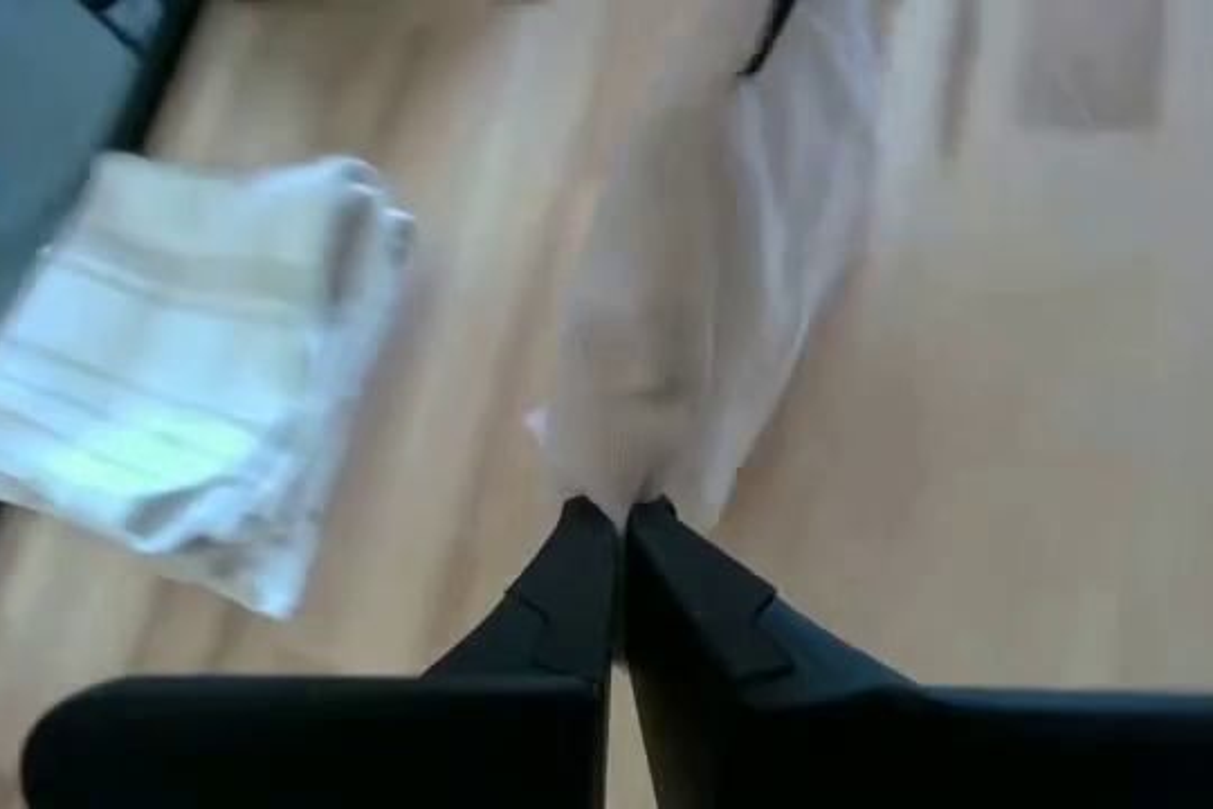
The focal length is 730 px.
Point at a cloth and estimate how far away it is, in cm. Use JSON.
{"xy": [144, 414], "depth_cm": 35.5}
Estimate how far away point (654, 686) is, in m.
0.08
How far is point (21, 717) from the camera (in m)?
0.37
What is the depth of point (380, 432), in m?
0.34
